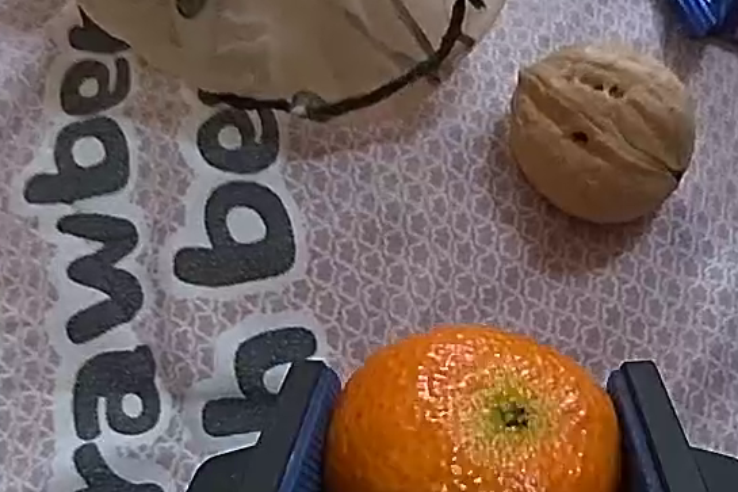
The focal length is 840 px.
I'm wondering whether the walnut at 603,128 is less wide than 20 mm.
No
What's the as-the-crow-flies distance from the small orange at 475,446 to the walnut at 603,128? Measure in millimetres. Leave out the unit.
66
